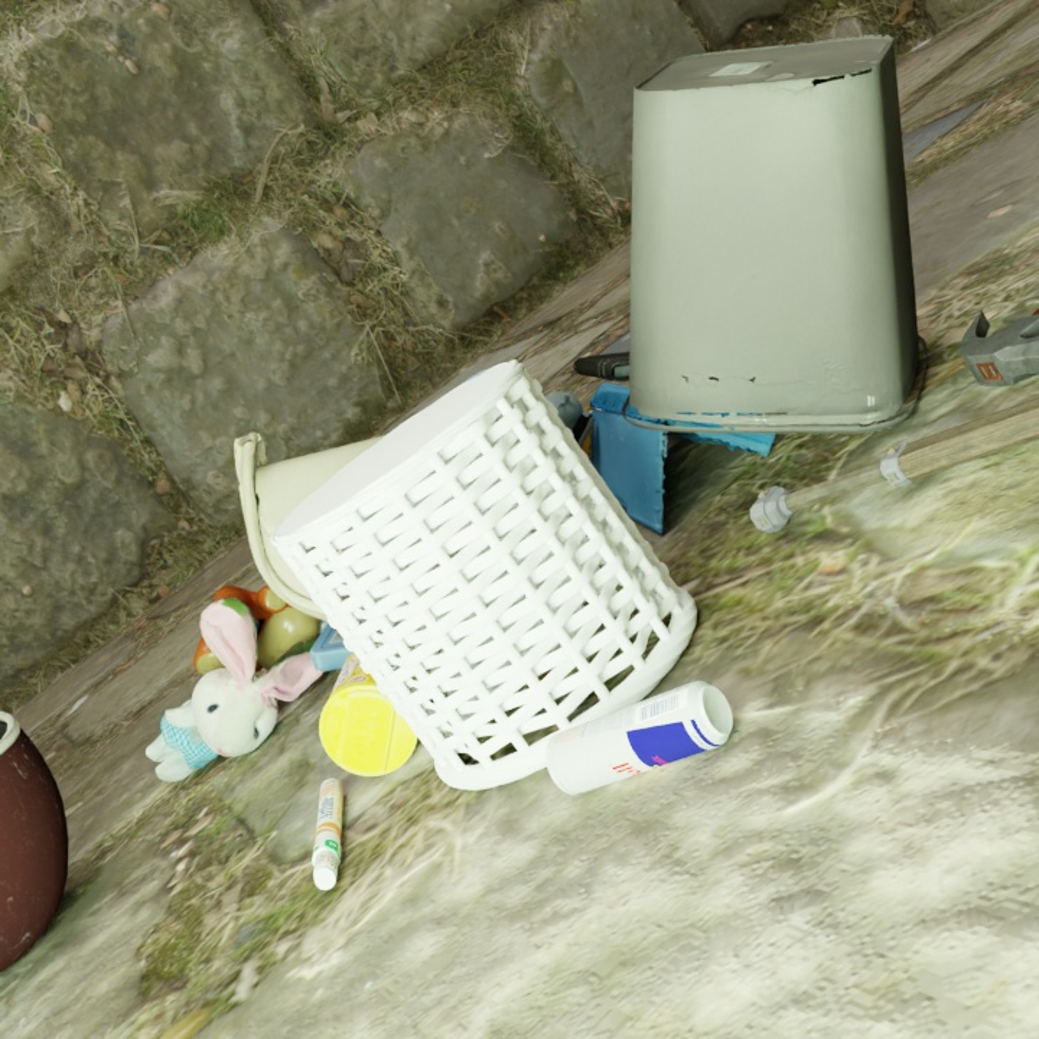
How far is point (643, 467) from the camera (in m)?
1.034
